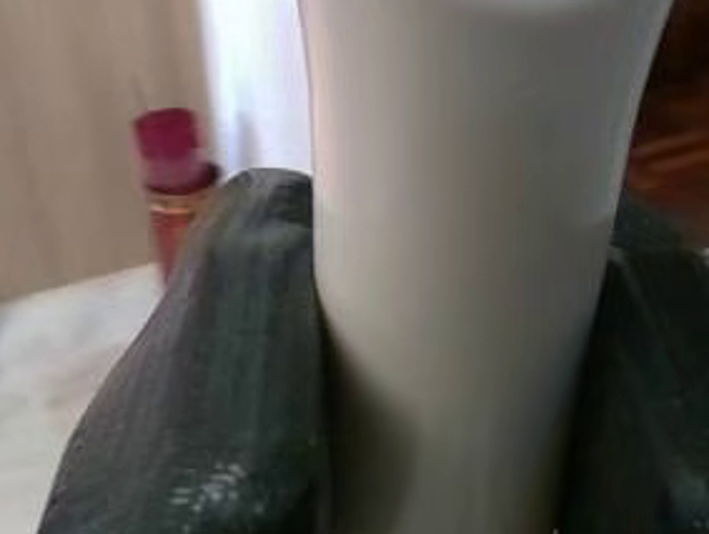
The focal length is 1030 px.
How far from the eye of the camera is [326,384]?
0.074 meters

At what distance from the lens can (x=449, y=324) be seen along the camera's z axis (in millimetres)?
67

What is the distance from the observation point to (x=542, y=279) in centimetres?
6.6

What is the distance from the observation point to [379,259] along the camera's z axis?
65 mm

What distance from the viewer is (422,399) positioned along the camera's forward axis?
0.071m

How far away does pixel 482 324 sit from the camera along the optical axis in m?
0.067

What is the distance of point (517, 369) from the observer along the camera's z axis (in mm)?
70

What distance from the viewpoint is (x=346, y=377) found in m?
0.073

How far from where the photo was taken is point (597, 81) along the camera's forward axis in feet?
0.204
